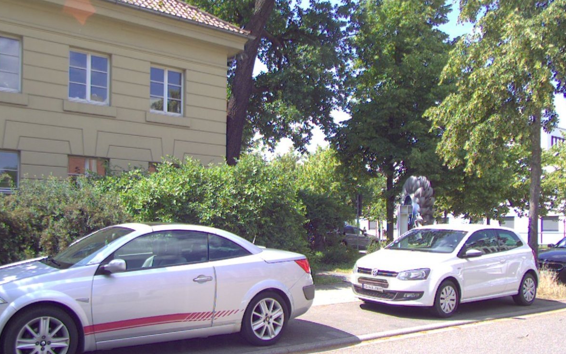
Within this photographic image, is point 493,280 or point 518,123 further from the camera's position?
point 518,123

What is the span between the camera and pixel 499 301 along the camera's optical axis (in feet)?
30.2

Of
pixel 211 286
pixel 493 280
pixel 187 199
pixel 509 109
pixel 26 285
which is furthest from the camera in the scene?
pixel 509 109

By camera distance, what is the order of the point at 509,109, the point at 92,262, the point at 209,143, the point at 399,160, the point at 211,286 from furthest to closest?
the point at 399,160 > the point at 209,143 > the point at 509,109 > the point at 211,286 > the point at 92,262

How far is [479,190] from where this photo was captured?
20.3 metres

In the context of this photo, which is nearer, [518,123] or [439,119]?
[518,123]

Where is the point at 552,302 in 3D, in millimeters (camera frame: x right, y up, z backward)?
(5016, -2295, -9492)

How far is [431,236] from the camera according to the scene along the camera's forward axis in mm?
10001

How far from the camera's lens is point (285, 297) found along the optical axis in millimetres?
5693

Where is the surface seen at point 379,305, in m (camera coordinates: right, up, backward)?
(1.63, -2.14, -8.29)

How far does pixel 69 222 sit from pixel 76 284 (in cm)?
456

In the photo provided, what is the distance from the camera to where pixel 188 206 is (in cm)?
1030

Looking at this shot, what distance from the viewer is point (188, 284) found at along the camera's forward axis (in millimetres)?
4857

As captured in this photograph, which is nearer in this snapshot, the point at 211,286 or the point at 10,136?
the point at 211,286

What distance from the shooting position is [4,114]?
487 inches

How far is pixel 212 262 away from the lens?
5105 mm

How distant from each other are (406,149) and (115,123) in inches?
537

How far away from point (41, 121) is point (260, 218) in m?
7.31

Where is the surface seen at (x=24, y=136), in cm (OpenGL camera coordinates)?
(-732, 113, -1265)

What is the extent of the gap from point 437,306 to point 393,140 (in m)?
16.9

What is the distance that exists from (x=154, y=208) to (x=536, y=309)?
7554 mm

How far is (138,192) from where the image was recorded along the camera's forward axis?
33.3ft

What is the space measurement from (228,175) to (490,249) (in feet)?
18.5
